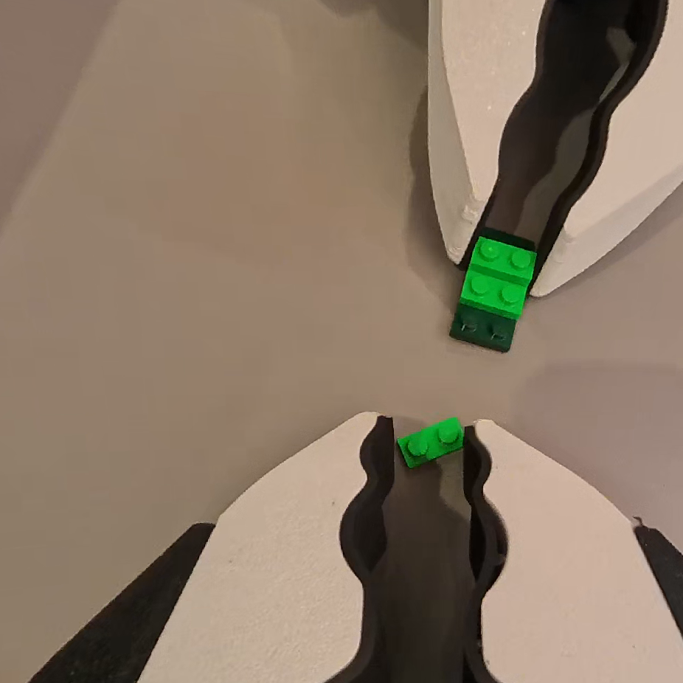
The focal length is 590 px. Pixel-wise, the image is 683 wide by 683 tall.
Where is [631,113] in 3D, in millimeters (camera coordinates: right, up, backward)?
(63, 47, -132)

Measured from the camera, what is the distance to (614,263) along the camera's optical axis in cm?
16.1

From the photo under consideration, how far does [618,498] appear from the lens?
5.32 inches

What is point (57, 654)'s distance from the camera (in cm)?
7.2

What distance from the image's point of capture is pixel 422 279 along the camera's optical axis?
165mm

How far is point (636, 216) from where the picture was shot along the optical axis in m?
0.14

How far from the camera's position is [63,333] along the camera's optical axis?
0.550 feet

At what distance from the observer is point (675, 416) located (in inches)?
5.60

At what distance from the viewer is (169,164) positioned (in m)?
0.19

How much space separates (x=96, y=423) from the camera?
157 millimetres
